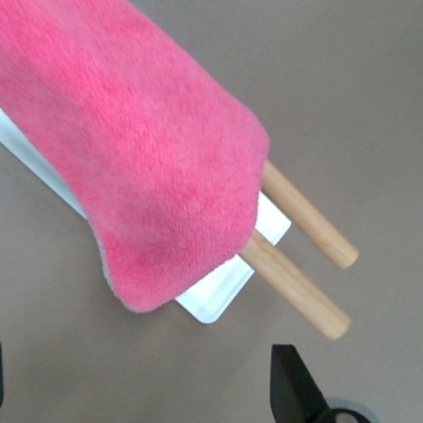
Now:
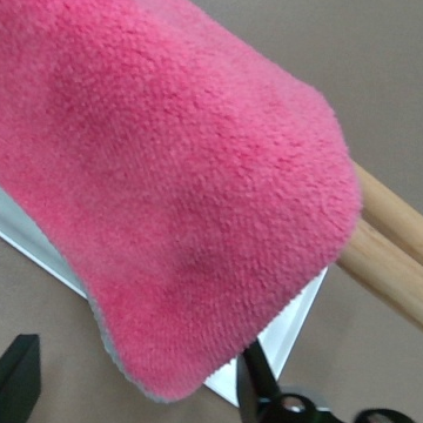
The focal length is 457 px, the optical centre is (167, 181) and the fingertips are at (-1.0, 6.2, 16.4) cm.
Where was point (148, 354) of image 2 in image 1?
[127, 284]
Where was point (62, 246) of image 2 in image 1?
[84, 207]
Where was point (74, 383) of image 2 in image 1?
[86, 286]
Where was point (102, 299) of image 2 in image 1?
[105, 244]
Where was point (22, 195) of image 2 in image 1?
[60, 169]
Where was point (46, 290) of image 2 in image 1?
[72, 223]
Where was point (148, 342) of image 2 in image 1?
[128, 277]
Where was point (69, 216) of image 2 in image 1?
[88, 193]
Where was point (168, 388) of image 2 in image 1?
[137, 305]
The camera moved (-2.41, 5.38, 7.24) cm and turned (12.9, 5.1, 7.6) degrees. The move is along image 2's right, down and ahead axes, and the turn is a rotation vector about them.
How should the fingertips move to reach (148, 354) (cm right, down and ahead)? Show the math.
Same point in image 1: (127, 284)
Lens distortion: small
Corrected for the turn = (127, 284) rotated by (-12.9, -5.1, -7.6) degrees = (103, 409)
Parallax in y = 409 - 354 = 55 px
Pixels from centre = 409 - 181 = 228 px
Depth = (focal length * move down - pixels from centre * move ahead) / parallax = (457 * 5.38 - 228 * 7.24) / 55 = (2458.66 - 1650.72) / 55 = 807.94 / 55 = 14.7 cm
Right of the camera = (x - centre x) * depth / focal length = (148 - 167) * 14.7 / 457 = -0.6 cm
Down from the camera = (y - centre y) * depth / focal length = (354 - 181) * 14.7 / 457 = 5.6 cm
From the fingertips = (right, down, depth) - fingertips = (-0.6, 5.6, 14.7) - (-1.0, 6.2, 16.4) = (0.4, -0.6, -1.7) cm
Between the fingers? yes
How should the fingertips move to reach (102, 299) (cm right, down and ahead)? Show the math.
Same point in image 1: (105, 244)
Lens distortion: small
Corrected for the turn = (105, 244) rotated by (-12.9, -5.1, -7.6) degrees = (75, 367)
Parallax in y = 367 - 299 = 68 px
Pixels from centre = 367 - 181 = 186 px
Depth = (focal length * move down - pixels from centre * move ahead) / parallax = (457 * 5.38 - 186 * 7.24) / 68 = (2458.66 - 1346.64) / 68 = 1112.02 / 68 = 16.4 cm
Right of the camera = (x - centre x) * depth / focal length = (102 - 167) * 16.4 / 457 = -2.3 cm
Down from the camera = (y - centre y) * depth / focal length = (299 - 181) * 16.4 / 457 = 4.2 cm
From the fingertips = (right, down, depth) - fingertips = (-2.3, 4.2, 16.4) - (-1.0, 6.2, 16.4) = (-1.3, -2.0, 0.0) cm
Between the fingers? no
